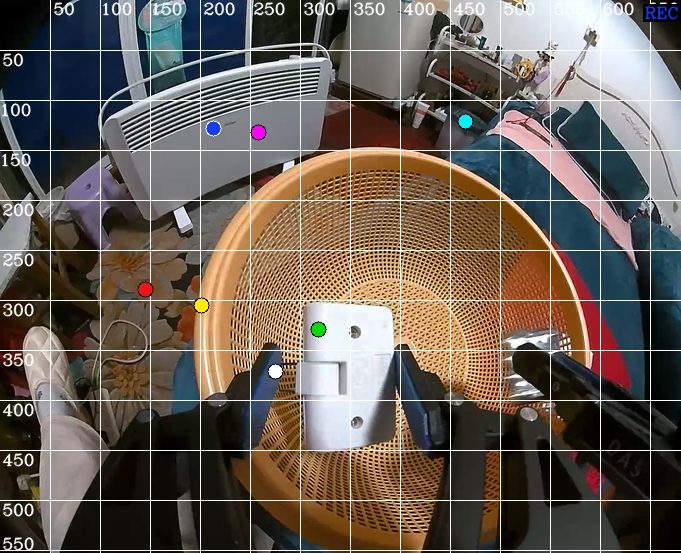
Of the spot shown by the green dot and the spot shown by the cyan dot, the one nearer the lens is the spot shown by the green dot.
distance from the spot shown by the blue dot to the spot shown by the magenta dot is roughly 16 cm
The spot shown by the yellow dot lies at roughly 10 cm from the camera.
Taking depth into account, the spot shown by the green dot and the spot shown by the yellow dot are 5 cm apart.
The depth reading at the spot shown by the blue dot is 62 cm.
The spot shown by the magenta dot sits 73 cm from the camera.
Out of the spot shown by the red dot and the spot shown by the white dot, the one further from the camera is the spot shown by the red dot.
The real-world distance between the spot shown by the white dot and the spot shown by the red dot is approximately 83 cm.
